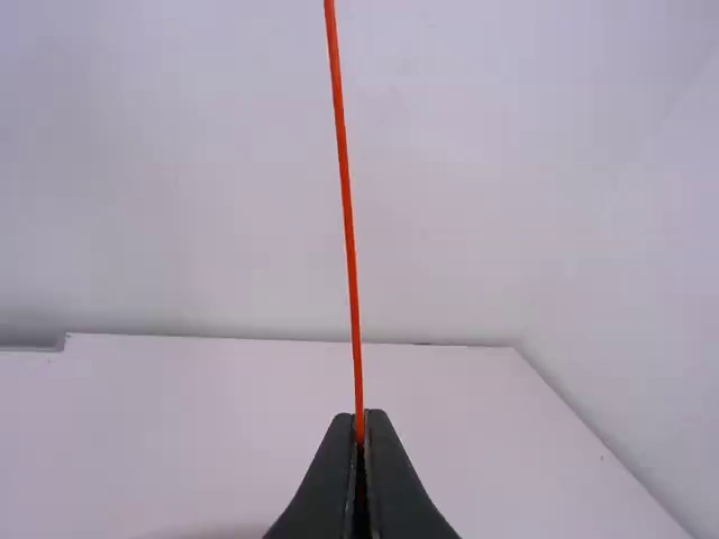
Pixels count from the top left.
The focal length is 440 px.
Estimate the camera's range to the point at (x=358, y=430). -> 8.2 cm
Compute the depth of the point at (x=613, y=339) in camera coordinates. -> 74.4 cm
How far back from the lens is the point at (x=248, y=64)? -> 44.1 cm
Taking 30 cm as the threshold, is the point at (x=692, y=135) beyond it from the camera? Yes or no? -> yes
